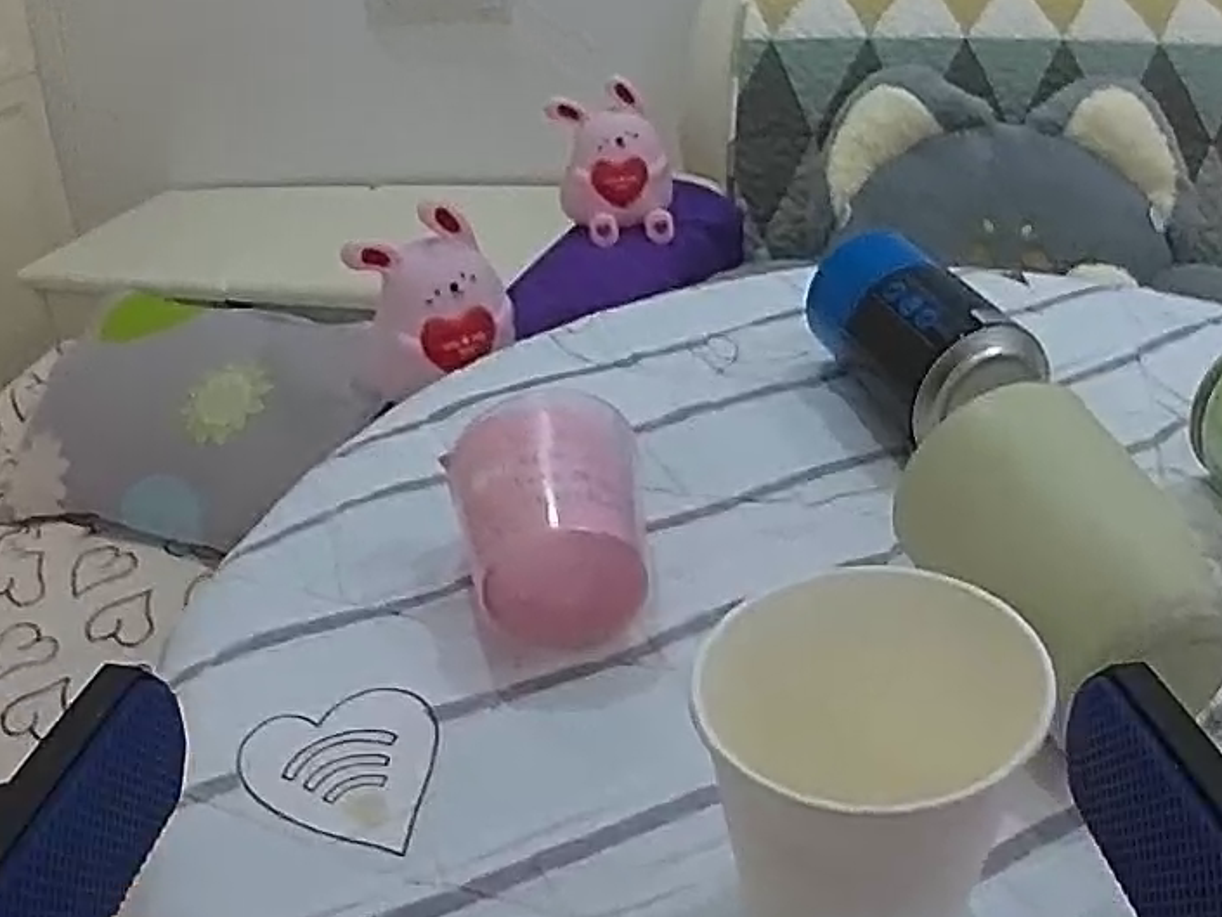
If this photo were mirrored horizontally, which would appear on the right, the white paper cup seen at column 867, row 706 or the pink cup seen at column 539, row 470?

the pink cup

From the camera, which is not to the right of the other, the white paper cup seen at column 867, row 706 or the pink cup seen at column 539, row 470?

the pink cup

If the image is revealed gradually from the bottom up, which of the white paper cup seen at column 867, row 706 or the pink cup seen at column 539, row 470 appears last?

the pink cup

